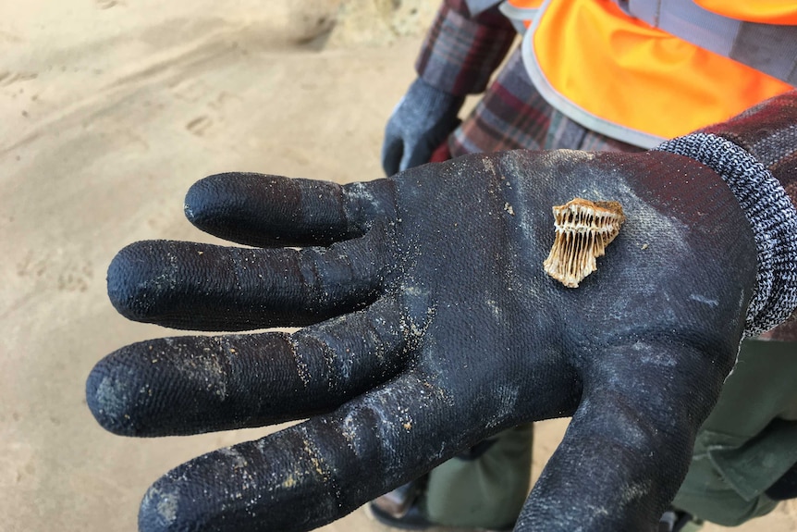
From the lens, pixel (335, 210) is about 26.5 cm away.
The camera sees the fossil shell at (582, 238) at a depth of 23.6 cm.
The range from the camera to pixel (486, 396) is 23.0 cm.
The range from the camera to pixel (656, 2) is 29.1 cm.
